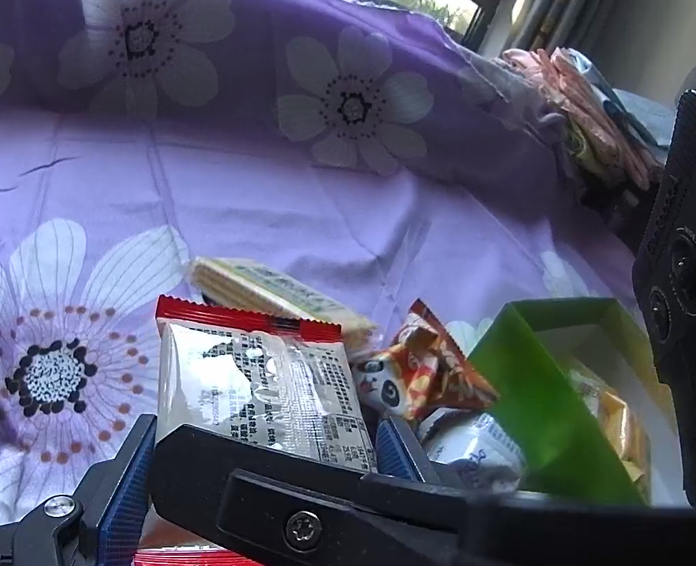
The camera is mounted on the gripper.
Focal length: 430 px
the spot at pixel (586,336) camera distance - 15.1 inches.
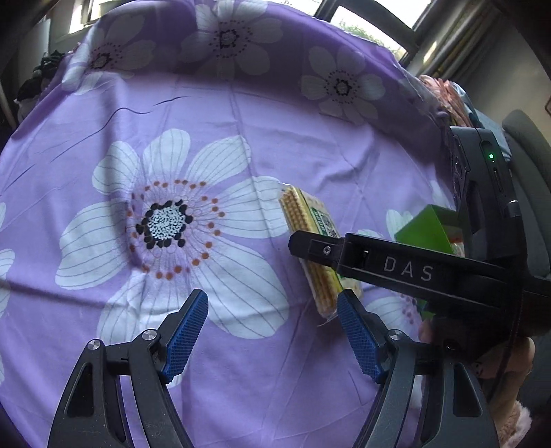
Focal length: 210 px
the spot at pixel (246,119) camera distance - 10.6 inches.
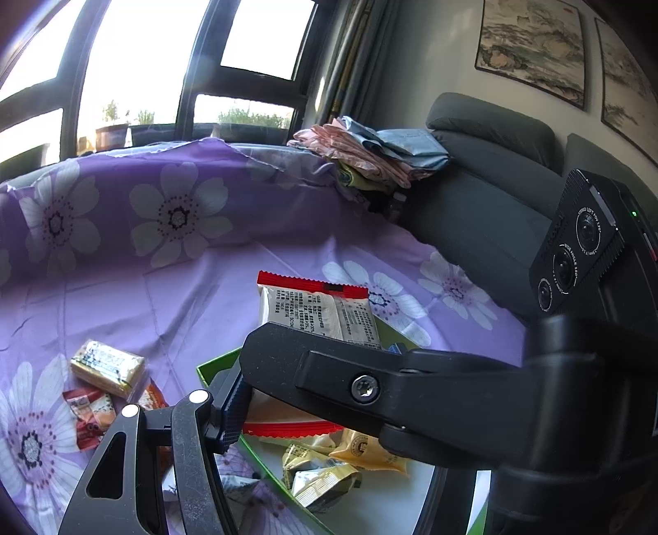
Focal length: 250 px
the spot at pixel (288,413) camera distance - 3.6 inches.
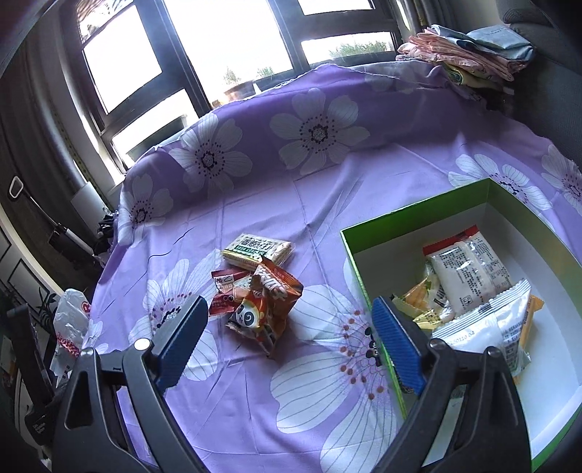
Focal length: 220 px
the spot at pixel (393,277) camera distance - 8.4 inches.
